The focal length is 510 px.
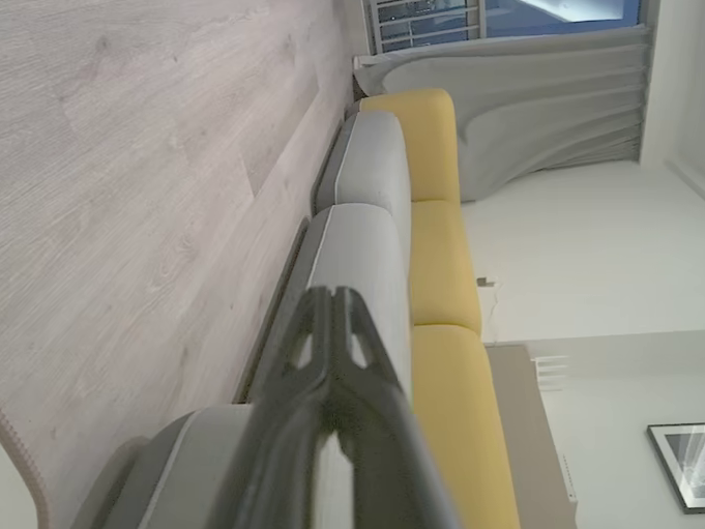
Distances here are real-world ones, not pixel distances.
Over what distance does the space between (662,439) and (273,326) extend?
1820mm

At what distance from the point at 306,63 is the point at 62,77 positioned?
160.6cm

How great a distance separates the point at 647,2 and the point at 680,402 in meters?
2.681

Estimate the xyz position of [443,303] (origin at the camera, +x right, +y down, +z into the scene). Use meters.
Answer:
(0.386, 0.165, 2.191)

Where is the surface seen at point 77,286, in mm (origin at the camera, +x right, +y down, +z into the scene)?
(-383, 30, 697)

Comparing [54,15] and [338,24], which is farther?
[338,24]

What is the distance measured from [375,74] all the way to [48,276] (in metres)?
3.082

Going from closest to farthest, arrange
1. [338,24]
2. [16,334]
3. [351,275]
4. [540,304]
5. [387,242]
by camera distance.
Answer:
[16,334], [351,275], [387,242], [540,304], [338,24]

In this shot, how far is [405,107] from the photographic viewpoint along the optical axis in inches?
113.67

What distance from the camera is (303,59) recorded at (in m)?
2.083

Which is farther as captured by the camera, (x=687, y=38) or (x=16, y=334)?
(x=687, y=38)

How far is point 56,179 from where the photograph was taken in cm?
66.6

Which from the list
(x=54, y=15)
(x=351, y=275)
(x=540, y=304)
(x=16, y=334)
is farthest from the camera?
(x=540, y=304)

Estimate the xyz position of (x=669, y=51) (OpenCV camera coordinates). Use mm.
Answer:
(2163, -1459, 3374)

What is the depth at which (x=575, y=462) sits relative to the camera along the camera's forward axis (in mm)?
2140

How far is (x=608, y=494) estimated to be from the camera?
2017mm

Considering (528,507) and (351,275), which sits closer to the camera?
(351,275)

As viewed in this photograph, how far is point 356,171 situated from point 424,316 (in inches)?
26.58

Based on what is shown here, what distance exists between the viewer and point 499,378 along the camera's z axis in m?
2.225

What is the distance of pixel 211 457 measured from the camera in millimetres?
681

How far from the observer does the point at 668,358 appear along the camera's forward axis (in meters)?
2.422

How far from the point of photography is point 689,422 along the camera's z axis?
7.356 feet

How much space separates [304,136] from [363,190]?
1.133 feet
